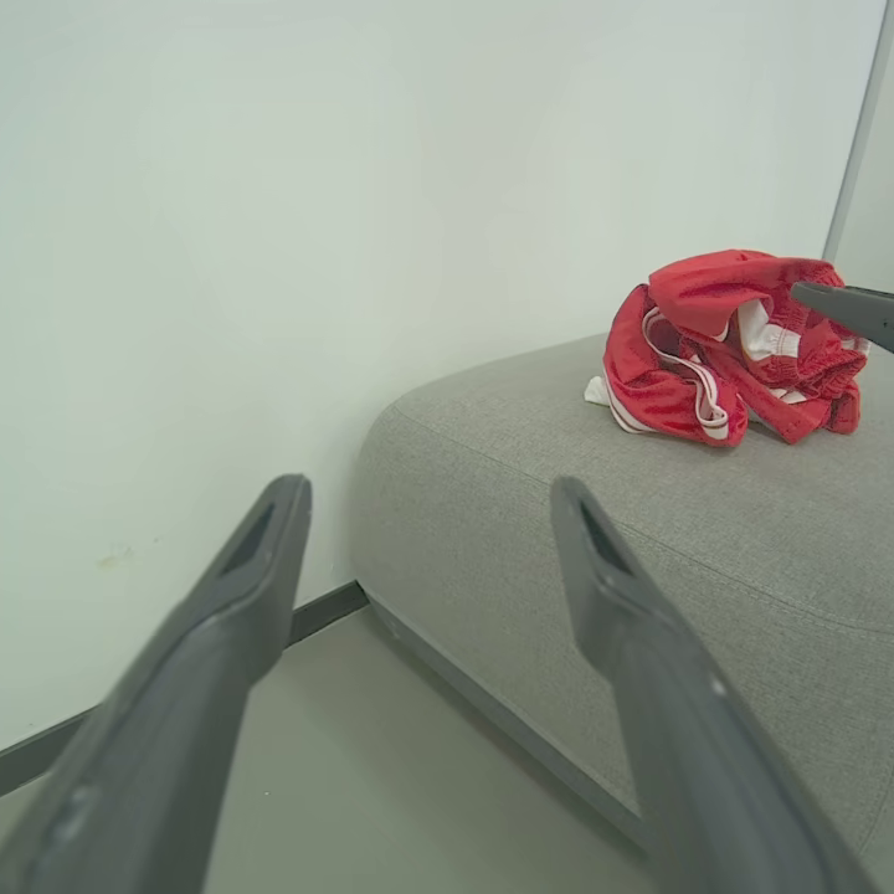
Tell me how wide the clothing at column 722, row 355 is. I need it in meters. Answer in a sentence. The width of the clothing at column 722, row 355 is 0.152 m.
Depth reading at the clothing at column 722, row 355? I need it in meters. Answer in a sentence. The depth at the clothing at column 722, row 355 is 0.520 m.
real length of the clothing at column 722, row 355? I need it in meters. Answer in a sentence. The length of the clothing at column 722, row 355 is about 0.217 m.
